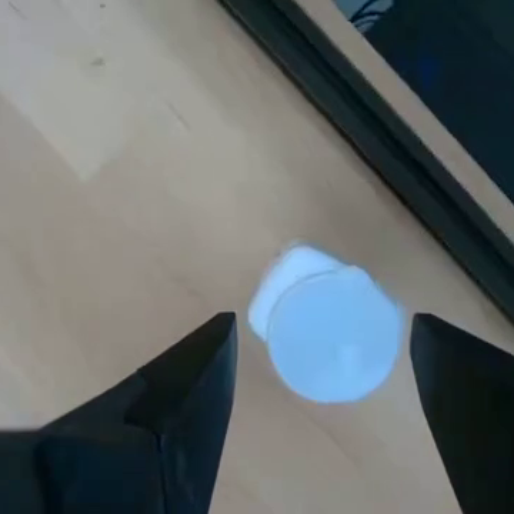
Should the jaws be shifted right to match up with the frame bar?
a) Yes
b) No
a
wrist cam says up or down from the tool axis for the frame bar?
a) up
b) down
a
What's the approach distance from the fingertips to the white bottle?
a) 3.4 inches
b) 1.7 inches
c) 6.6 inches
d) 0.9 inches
d
